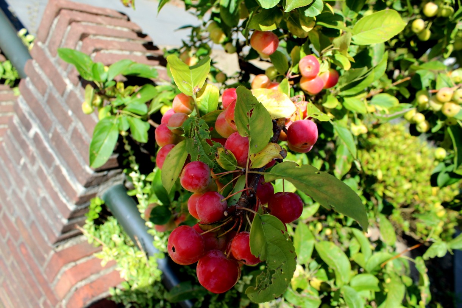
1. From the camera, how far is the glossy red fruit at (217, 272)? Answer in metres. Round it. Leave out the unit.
0.26
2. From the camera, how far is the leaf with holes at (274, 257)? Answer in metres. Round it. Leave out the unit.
0.24
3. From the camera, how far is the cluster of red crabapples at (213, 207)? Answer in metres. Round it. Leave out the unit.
0.26
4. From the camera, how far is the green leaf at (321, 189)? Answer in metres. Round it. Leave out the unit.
0.24
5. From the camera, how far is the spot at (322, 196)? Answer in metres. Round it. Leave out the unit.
0.23
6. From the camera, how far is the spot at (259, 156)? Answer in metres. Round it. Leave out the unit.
0.28
